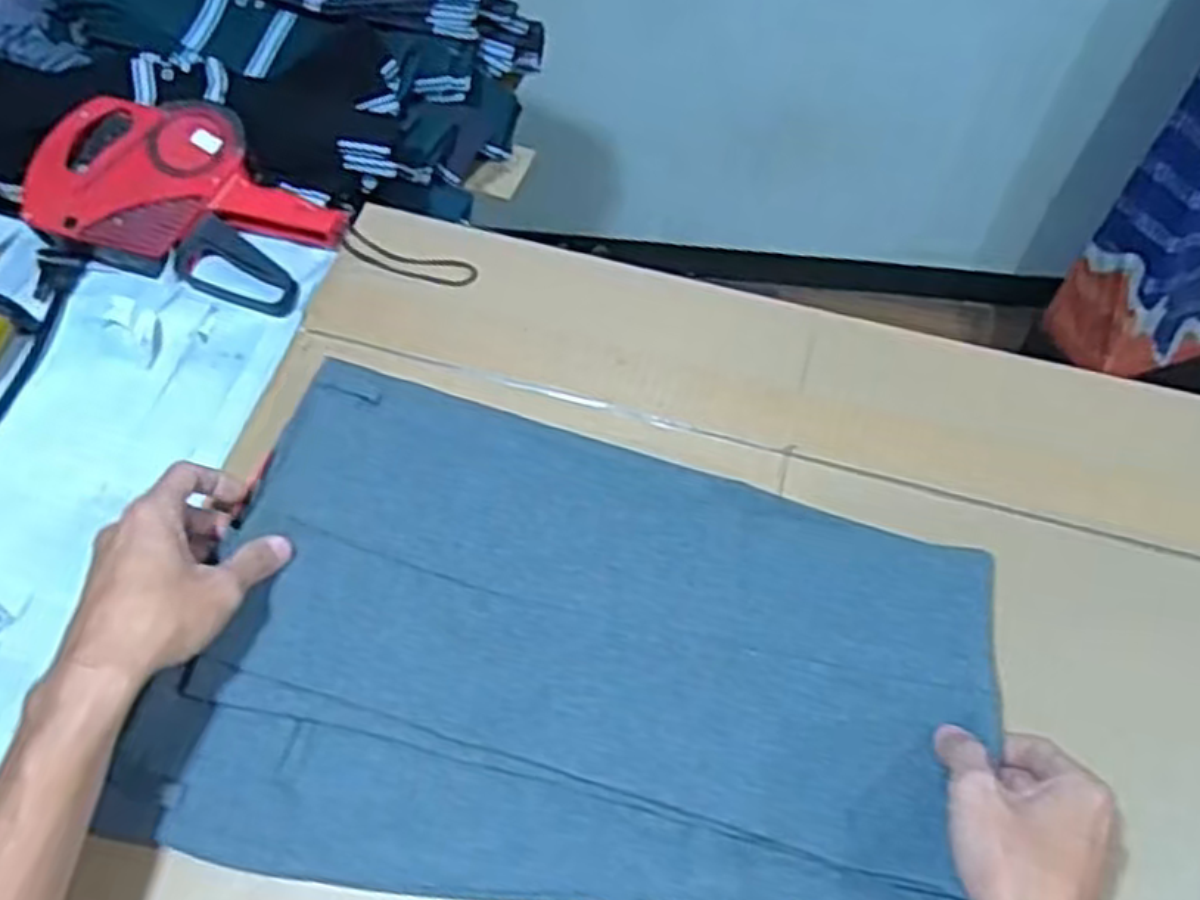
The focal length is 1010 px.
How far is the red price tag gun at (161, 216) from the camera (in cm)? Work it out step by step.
Endpoints: (38, 146), (343, 241)
Real span ≈ 24.1 cm
Span in pixels = √((343 - 38)² + (241 - 146)²) = 319 px
Distance from the camera = focal length · real span / span in pixels = 1010 · 24.1 / 319 = 76.3 cm
